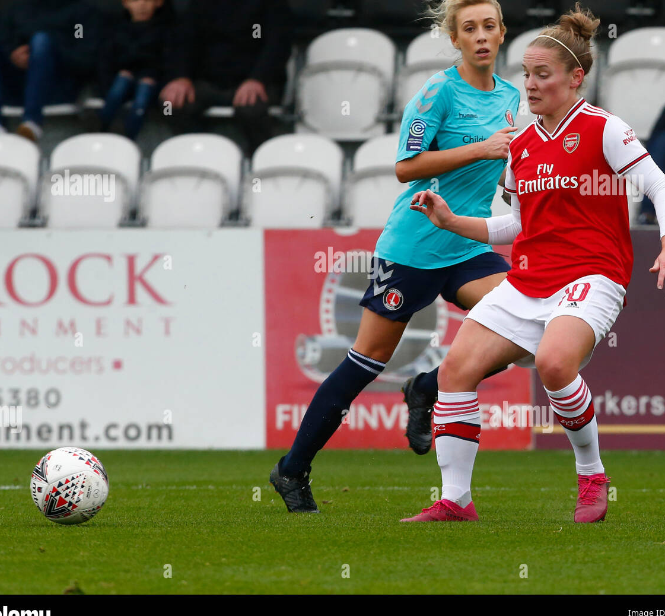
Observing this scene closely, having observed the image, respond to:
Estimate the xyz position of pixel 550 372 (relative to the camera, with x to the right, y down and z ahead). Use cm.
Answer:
(82, 25, 460)

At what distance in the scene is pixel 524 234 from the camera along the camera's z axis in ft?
16.1

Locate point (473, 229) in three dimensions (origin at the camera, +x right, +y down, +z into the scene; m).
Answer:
(0.59, -0.33, 5.11)

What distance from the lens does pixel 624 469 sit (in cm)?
790

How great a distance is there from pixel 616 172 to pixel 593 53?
72 centimetres

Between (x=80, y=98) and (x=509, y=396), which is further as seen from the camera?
(x=80, y=98)

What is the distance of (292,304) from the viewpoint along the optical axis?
30.7ft

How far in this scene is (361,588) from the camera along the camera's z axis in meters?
3.48

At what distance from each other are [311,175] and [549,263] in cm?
560

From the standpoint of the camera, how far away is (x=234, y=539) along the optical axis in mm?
4548

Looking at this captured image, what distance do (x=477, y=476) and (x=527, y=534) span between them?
295 cm

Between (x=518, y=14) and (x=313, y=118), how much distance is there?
2.34m

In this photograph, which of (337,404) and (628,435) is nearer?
(337,404)

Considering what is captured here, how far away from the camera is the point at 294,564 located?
391 cm

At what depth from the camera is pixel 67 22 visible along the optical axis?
11351mm

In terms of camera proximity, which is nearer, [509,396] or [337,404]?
[337,404]

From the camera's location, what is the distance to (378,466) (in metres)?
8.21

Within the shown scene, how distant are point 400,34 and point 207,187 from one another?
3.43 m

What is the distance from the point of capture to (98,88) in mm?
11708

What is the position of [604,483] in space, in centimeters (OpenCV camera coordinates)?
(110, 71, 494)

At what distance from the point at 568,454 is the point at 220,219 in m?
3.48
